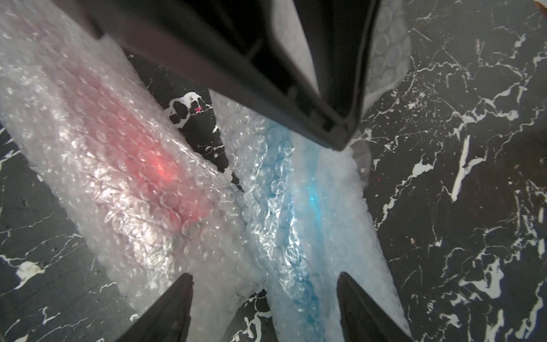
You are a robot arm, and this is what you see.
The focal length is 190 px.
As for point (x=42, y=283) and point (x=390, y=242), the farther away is point (x=390, y=242).
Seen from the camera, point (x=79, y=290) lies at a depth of 5.5 inches.
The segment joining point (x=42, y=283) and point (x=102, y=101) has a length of 5.2 inches.
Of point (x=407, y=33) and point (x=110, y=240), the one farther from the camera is point (x=407, y=33).
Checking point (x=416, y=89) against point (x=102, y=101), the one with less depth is point (x=102, y=101).
